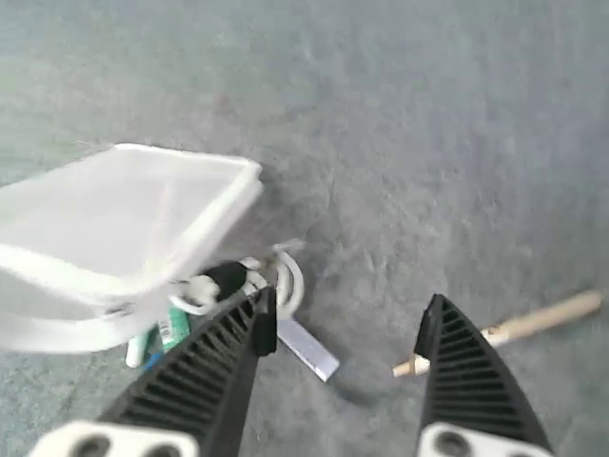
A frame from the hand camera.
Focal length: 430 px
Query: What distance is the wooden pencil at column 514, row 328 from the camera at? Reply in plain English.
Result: The wooden pencil at column 514, row 328 appears at a camera distance of 28.3 cm.
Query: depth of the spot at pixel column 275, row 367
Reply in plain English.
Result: The distance from the camera to the spot at pixel column 275, row 367 is 30.6 cm.
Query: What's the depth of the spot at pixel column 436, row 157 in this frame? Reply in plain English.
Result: From the viewpoint of this photo, the spot at pixel column 436, row 157 is 33.2 cm away.
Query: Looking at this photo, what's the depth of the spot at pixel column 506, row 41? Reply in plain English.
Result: The spot at pixel column 506, row 41 appears at a camera distance of 35.9 cm.
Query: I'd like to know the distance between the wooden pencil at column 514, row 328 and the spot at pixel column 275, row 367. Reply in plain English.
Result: The distance separating the wooden pencil at column 514, row 328 and the spot at pixel column 275, row 367 is roughly 16.4 cm.
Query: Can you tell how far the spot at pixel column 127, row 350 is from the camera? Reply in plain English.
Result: The distance between the lens and the spot at pixel column 127, row 350 is 32.9 cm.
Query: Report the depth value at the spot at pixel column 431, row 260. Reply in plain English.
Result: The distance from the camera to the spot at pixel column 431, row 260 comes out to 30.7 cm.
